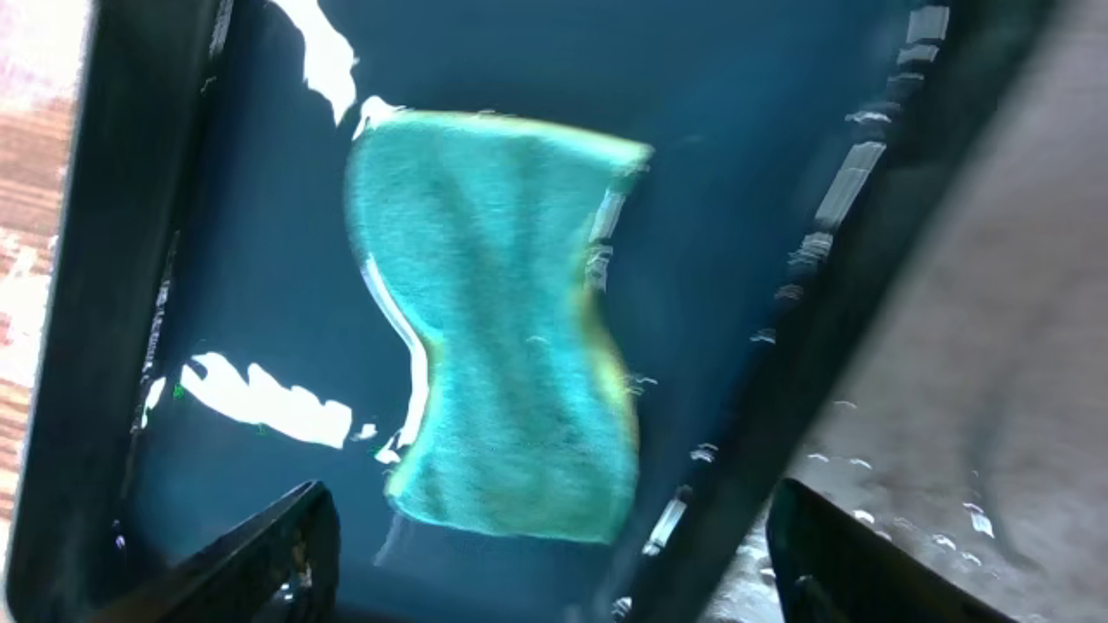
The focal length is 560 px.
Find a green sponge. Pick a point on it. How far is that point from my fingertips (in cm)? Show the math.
Where the fingertips would meet: pixel (548, 511), depth ≈ 9.5 cm
Green sponge: pixel (502, 329), depth ≈ 15.0 cm
Ahead = object depth - fingertip depth = 15.0 - 9.5 = 5.5 cm
Right of the fingertips ≈ -1.3 cm
Down from the fingertips ≈ -2.9 cm
Straight-line distance = sqrt(ahead^2 + right^2 + down^2) = sqrt(5.5^2 + (-1.3)^2 + (-2.9)^2) = 6.4 cm
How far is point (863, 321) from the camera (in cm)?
18.4
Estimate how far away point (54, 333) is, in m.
0.14
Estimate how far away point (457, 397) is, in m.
0.16
